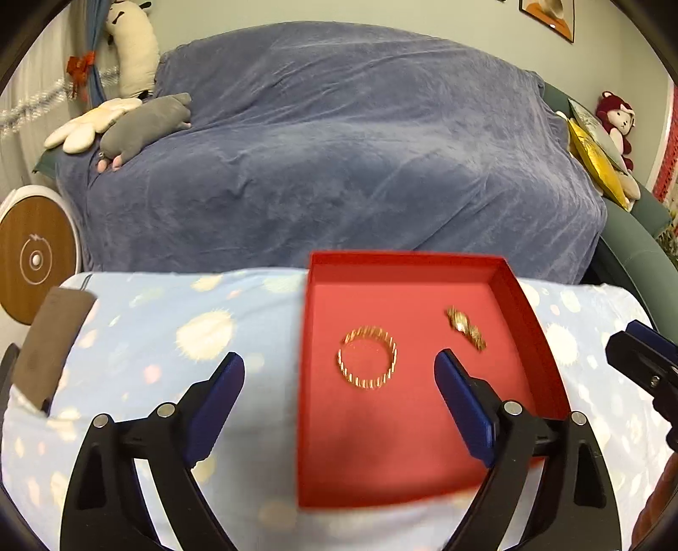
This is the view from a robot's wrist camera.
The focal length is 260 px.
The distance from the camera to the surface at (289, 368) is 23.4 cm.
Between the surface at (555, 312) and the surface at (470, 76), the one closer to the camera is the surface at (555, 312).
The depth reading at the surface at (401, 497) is 15.6 cm.
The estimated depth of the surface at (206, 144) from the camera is 65.5 cm.
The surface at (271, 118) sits 80.7 cm from the camera.
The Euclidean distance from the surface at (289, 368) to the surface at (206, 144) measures 76.2 cm.
